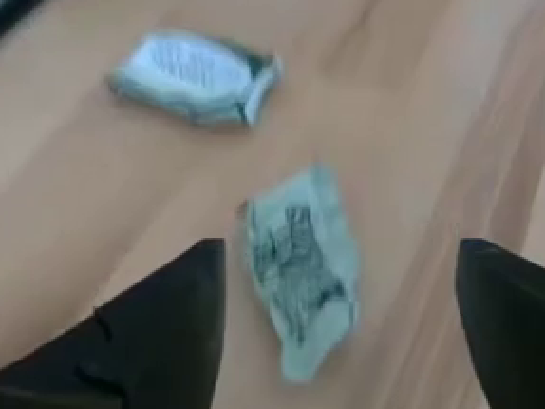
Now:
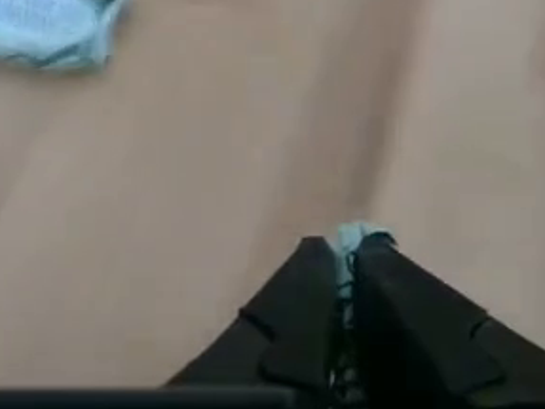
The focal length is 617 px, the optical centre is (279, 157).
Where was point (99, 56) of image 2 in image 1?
[251, 115]
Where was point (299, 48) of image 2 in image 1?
[440, 136]
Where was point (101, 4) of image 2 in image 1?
[257, 68]
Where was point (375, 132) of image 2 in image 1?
[513, 223]
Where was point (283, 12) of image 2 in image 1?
[426, 103]
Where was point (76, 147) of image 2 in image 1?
[220, 194]
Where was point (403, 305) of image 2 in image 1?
on the gripper
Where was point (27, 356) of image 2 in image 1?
hidden
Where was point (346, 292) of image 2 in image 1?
on the gripper
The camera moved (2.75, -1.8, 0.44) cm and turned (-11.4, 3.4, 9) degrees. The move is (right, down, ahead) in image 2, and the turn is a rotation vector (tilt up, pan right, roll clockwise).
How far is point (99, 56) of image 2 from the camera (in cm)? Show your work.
In image 1: (251, 115)
Lens distortion: small
With the camera's turn undone = (251, 115) rotated by (11.4, -3.4, -9) degrees = (196, -4)
Disparity in x = 196 − 99 = 97 px
Pixels from centre = 196 − 279 = -83 px
Depth = (focal length × move right − pixels from centre × move ahead) / disparity = (617 × 2.75 − (-83) × 0.44) / 97 = (1696.75 − (-36.52)) / 97 = 1733.27 / 97 = 17.9 cm
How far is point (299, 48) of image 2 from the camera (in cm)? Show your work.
In image 1: (440, 136)
Lens distortion: small
With the camera's turn undone = (440, 136) rotated by (11.4, -3.4, -9) degrees = (391, -11)
Disparity in x = 391 − 299 = 92 px
Pixels from centre = 391 − 279 = 112 px
Depth = (focal length × move right − pixels from centre × move ahead) / disparity = (617 × 2.75 − 112 × 0.44) / 92 = (1696.75 − 49.28) / 92 = 1647.47 / 92 = 17.9 cm
